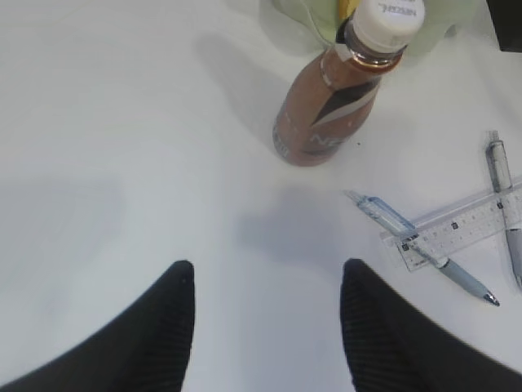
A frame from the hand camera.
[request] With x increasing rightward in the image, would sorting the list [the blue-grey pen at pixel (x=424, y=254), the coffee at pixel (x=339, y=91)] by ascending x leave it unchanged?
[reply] No.
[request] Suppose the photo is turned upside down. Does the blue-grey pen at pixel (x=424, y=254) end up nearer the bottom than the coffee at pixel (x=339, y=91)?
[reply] No.
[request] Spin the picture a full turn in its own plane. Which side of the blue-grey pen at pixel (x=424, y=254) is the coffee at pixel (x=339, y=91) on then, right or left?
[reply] Left.
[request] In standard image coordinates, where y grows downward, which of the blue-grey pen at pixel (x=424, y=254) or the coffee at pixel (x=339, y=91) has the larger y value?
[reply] The blue-grey pen.
